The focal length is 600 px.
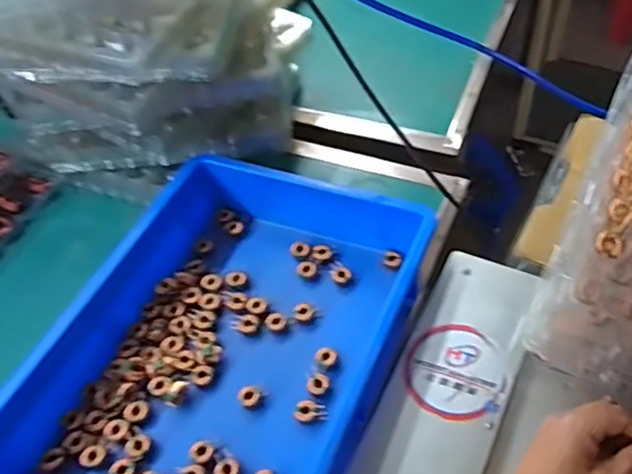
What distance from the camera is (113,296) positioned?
622 mm

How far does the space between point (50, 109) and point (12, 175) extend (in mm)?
94

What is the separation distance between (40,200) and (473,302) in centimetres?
52.8

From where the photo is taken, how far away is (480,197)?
66.90 inches

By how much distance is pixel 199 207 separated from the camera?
70.4 centimetres

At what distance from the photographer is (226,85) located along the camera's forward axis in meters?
0.734

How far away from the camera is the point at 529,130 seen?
163.3 centimetres

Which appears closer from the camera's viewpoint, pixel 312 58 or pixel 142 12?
pixel 142 12

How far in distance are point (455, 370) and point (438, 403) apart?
0.036m

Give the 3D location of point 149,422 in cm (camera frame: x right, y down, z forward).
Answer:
(-15.1, 17.3, 58.1)

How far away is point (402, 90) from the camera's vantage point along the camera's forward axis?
1.005 m

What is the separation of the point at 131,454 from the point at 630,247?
0.458 meters

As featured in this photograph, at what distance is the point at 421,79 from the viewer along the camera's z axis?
39.12 inches

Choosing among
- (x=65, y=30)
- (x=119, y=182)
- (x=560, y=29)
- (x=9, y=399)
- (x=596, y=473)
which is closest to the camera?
(x=596, y=473)

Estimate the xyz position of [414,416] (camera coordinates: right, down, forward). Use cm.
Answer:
(8.7, 15.8, 51.5)

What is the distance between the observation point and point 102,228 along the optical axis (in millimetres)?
775

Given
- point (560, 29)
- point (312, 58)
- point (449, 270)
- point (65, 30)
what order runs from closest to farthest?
1. point (449, 270)
2. point (65, 30)
3. point (312, 58)
4. point (560, 29)

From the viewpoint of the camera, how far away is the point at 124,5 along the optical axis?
664 millimetres

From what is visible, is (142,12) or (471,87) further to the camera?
(471,87)

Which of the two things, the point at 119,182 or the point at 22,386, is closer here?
the point at 22,386

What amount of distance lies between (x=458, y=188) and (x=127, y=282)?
1.289ft

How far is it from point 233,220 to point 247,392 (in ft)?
0.728

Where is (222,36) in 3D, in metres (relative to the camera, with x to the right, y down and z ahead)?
(-0.095, -0.214, 0.693)
